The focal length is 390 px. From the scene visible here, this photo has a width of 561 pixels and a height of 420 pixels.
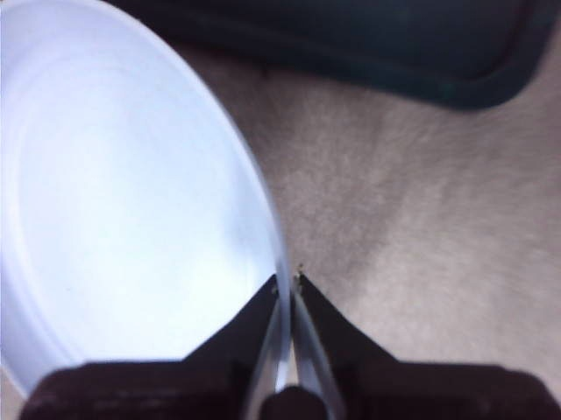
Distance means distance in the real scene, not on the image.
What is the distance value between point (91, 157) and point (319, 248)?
0.111m

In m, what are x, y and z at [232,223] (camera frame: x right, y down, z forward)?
(-0.021, 0.006, 0.148)

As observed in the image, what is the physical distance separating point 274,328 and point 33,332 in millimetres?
156

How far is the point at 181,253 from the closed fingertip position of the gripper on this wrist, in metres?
0.064

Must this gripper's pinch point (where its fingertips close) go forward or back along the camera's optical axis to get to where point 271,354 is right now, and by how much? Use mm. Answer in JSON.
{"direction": "back", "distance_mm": 24}

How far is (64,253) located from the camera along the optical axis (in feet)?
0.623

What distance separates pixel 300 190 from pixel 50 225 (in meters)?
0.120

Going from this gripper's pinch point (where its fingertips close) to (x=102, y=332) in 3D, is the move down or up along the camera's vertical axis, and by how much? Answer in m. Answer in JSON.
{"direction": "down", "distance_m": 0.030}

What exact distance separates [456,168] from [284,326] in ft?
0.359

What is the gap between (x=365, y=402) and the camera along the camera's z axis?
5.4 centimetres

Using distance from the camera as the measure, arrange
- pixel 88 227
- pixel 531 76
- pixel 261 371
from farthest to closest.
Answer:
1. pixel 88 227
2. pixel 531 76
3. pixel 261 371

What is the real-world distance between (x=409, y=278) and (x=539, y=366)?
7.0 centimetres

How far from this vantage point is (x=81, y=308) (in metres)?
0.192

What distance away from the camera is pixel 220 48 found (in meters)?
0.184

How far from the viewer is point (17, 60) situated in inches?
6.14

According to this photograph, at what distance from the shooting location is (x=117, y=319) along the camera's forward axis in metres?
0.186

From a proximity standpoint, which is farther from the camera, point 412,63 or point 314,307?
point 412,63

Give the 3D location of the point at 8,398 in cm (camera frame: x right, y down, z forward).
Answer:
(-18.1, 12.4, 25.5)

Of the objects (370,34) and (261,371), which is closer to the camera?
(261,371)

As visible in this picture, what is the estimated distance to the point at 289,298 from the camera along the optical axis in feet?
0.377

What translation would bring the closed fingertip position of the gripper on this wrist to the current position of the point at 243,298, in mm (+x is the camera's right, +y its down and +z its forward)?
(-18, 5, 28)

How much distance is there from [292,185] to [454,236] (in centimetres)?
7.8

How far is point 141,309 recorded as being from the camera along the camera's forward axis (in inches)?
7.08

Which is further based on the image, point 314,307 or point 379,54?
point 379,54

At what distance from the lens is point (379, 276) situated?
190 mm

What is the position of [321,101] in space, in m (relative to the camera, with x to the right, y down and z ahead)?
(0.015, -0.050, 0.182)

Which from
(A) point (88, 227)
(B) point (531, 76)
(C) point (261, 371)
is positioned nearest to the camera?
(C) point (261, 371)
